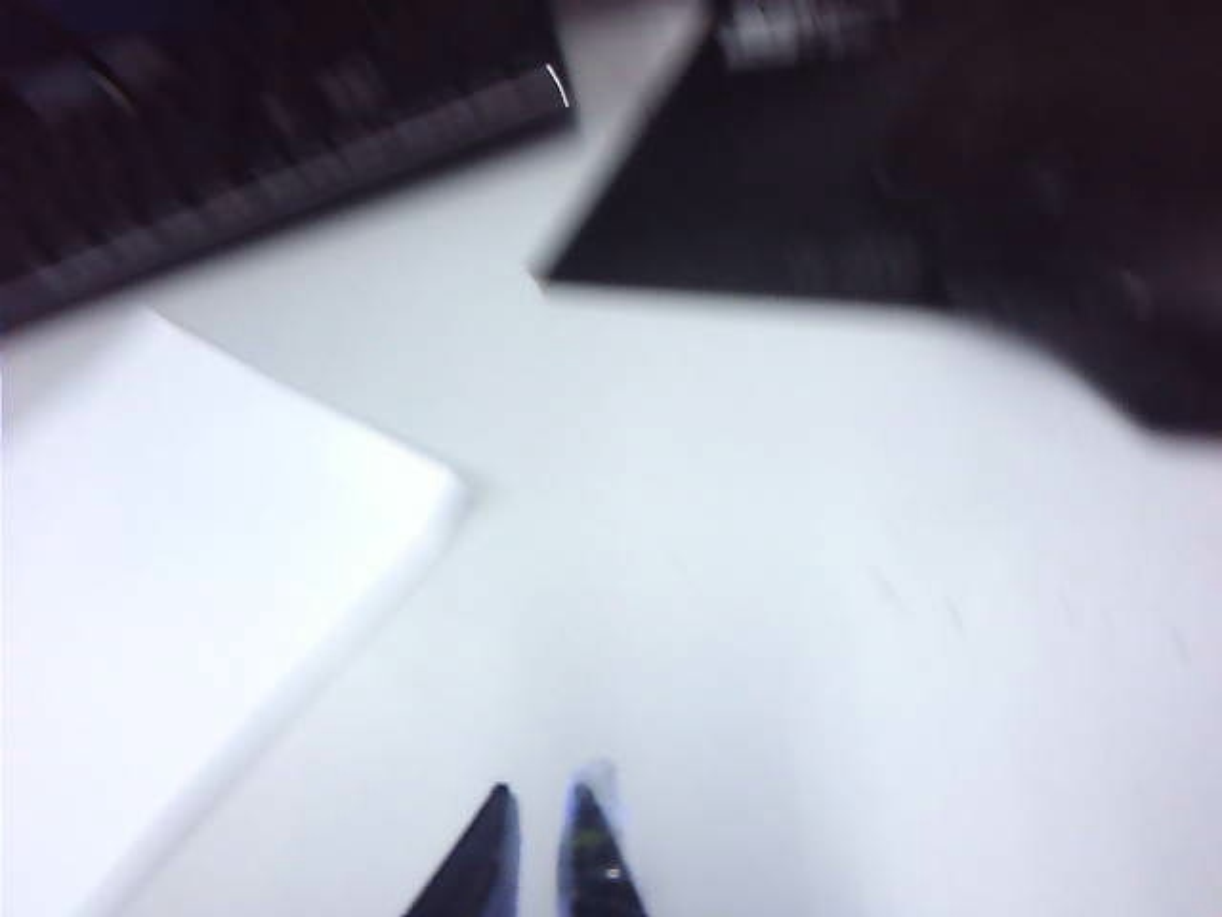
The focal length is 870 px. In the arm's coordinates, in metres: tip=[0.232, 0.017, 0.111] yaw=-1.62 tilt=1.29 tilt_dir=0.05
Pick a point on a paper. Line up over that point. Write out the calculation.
Paper: at (210, 533)
Going straight down, the gripper lands: below the image
Offset right in the image ≈ -0.162 m
Offset up in the image ≈ 0.128 m
Image right, in the arm's axes = (cos(yaw), sin(yaw)) = (cos(-1.62), sin(-1.62)) = (-0.049, -0.999)
Image up, in the arm's axes = (-sin(yaw), cos(yaw)) = (0.999, -0.049)
Move = offset right × image right + offset up × image up = -0.162 × (-0.049, -0.999) + 0.128 × (0.999, -0.049) = (0.136, 0.156) m
Goal = tip + move = (0.232, 0.017) + (0.136, 0.156) = (0.368, 0.173) m
Distance to move = √(0.136² + 0.156²) = 0.207 m
Already lined up (within 0.02 m)? 0.207 ≥ 0.02, so no
